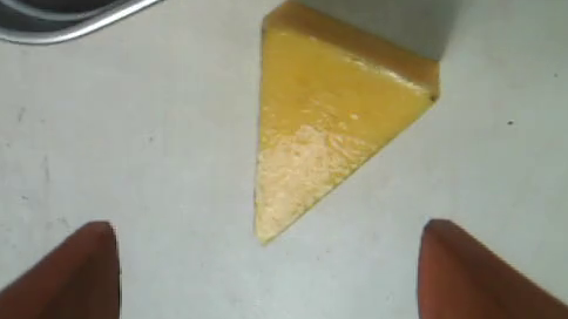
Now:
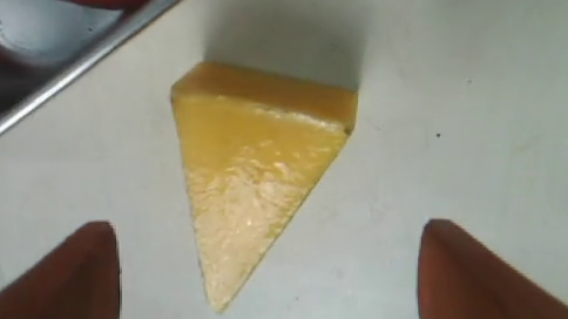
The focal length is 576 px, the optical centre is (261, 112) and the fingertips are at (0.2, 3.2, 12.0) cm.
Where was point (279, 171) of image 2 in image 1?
[354, 123]
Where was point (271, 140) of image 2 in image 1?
[354, 90]
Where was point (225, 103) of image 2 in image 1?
[316, 45]
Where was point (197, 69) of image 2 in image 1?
[286, 7]
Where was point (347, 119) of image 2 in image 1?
[433, 86]
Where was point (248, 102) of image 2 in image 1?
[338, 49]
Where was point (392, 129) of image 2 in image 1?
[467, 107]
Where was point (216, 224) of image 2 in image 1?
[279, 161]
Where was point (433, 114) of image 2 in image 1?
[510, 100]
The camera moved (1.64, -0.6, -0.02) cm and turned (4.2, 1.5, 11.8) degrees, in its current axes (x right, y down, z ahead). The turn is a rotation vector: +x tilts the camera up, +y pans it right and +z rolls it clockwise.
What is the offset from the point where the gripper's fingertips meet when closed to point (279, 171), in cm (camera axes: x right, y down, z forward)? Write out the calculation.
Match in image 1: (354, 123)
Lens distortion: small
With the camera's turn undone = (354, 123) rotated by (-4.2, -1.5, -11.8) degrees = (344, 147)
Parallax in x = 344 − 279 = 65 px
Pixels from centre = 344 − 261 = 83 px
Depth = (focal length × move right − pixels from centre × move ahead) ÷ parallax = (576 × 1.64 − 83 × (-0.02)) ÷ 65 = (944.64 − (-1.66)) ÷ 65 = 946.3 ÷ 65 = 14.6 cm
Right of the camera = (x − centre x) × depth ÷ focal length = (279 − 261) × 14.6 ÷ 576 = 0.5 cm
Down from the camera = (y − centre y) × depth ÷ focal length = (171 − 112) × 14.6 ÷ 576 = 1.5 cm
From the fingertips = (right, down, depth) − fingertips = (0.5, 1.5, 14.6) − (0.2, 3.2, 12.0) = (0.3, -1.7, 2.6) cm
Between the fingers? no
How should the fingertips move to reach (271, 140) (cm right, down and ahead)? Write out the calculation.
Match in image 1: (354, 90)
Lens distortion: small
With the camera's turn undone = (354, 90) rotated by (-4.2, -1.5, -11.8) degrees = (336, 115)
Parallax in x = 336 − 271 = 65 px
Pixels from centre = 336 − 261 = 75 px
Depth = (focal length × move right − pixels from centre × move ahead) ÷ parallax = (576 × 1.64 − 75 × (-0.02)) ÷ 65 = (944.64 − (-1.5)) ÷ 65 = 946.14 ÷ 65 = 14.6 cm
Right of the camera = (x − centre x) × depth ÷ focal length = (271 − 261) × 14.6 ÷ 576 = 0.3 cm
Down from the camera = (y − centre y) × depth ÷ focal length = (140 − 112) × 14.6 ÷ 576 = 0.7 cm
From the fingertips = (right, down, depth) − fingertips = (0.3, 0.7, 14.6) − (0.2, 3.2, 12.0) = (0.1, -2.5, 2.6) cm
Between the fingers? no
